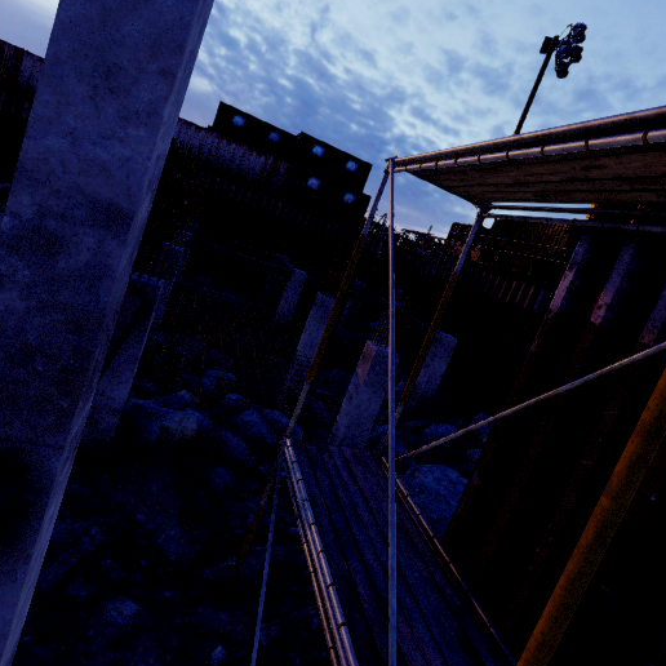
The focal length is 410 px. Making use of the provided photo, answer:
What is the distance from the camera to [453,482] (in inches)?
371

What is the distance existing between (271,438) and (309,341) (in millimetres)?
3474

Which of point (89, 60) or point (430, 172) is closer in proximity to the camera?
point (89, 60)

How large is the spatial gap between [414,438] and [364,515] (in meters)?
8.43

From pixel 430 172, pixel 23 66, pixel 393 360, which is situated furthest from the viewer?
pixel 23 66

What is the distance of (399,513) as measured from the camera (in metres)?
5.15

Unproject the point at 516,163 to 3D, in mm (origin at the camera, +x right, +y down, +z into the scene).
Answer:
(1616, -1490, 3455)

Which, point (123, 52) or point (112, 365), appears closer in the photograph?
point (123, 52)

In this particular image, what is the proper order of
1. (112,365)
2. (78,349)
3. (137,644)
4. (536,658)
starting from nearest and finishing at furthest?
(536,658) < (78,349) < (137,644) < (112,365)

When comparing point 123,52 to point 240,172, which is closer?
point 123,52

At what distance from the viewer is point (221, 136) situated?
26267 millimetres

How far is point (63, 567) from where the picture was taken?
237 inches

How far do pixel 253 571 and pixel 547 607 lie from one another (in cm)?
611

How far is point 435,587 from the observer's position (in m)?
4.21

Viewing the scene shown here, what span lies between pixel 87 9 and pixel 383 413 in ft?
52.5

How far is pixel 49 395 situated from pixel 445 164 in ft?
11.7

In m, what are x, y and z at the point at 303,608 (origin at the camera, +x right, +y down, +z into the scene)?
(-0.37, 3.63, 5.79)

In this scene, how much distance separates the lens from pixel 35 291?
2.45m

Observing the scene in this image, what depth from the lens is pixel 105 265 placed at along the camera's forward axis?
8.18 feet

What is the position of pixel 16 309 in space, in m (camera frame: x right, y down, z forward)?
(-1.82, -0.15, 2.45)

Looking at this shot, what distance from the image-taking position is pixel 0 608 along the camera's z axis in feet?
9.89

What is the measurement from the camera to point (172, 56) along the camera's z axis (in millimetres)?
2235

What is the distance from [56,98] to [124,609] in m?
5.94
